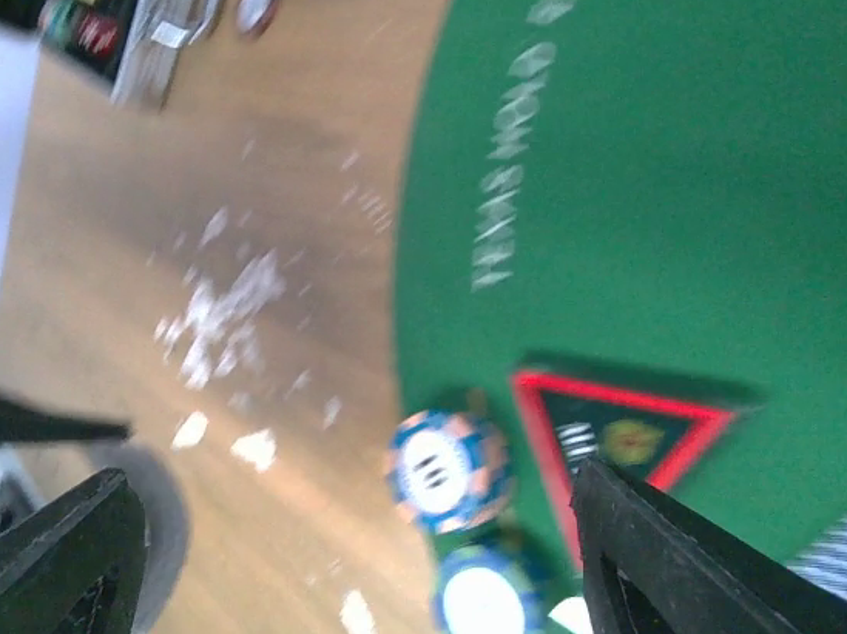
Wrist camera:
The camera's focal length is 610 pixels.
how far to the striped cloth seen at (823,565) from gripper tips in each direction
Round it. Right: 11 cm, down: 5 cm, forward: 3 cm.
you're the gripper. is the triangular token less than 19 cm from your fingertips? Yes or no? Yes.
